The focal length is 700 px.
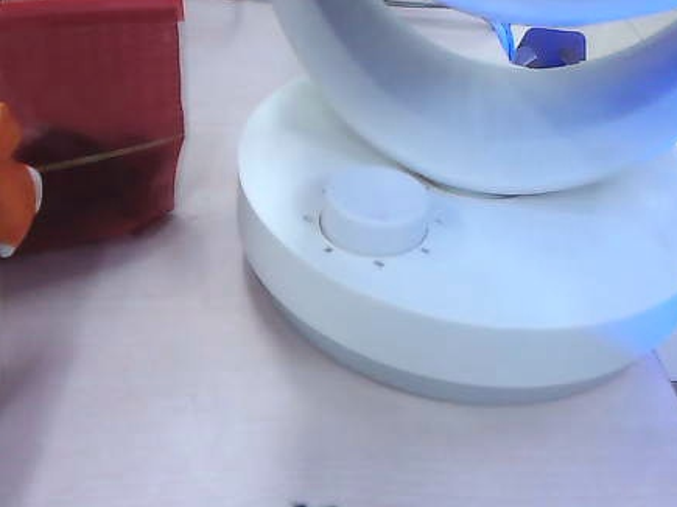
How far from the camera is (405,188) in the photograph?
263 mm

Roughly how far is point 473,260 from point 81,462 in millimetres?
147

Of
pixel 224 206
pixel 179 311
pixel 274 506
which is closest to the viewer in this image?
pixel 274 506

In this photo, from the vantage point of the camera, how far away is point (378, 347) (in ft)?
0.818

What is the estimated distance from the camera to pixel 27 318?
0.285m

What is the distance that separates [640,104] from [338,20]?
116 millimetres

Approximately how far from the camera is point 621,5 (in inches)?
6.34

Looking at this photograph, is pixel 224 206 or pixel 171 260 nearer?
pixel 171 260

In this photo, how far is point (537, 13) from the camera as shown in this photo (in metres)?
0.166

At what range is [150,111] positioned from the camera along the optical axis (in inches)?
12.05

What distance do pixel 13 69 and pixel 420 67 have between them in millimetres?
152

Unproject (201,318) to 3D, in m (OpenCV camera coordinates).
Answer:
(-0.055, 0.026, 0.289)

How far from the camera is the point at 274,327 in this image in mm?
287

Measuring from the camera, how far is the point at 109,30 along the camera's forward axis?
279 millimetres

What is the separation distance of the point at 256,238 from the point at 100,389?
77 mm

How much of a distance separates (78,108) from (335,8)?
11.4 centimetres

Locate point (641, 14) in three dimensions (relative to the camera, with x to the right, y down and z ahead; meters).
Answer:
(0.072, -0.057, 0.162)

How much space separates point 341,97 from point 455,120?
0.045 m

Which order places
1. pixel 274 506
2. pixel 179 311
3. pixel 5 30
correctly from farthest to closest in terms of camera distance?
pixel 179 311
pixel 5 30
pixel 274 506

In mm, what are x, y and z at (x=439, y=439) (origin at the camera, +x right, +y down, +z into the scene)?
(36, 66, 249)

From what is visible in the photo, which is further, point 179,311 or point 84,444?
point 179,311

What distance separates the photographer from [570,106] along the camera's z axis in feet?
0.872
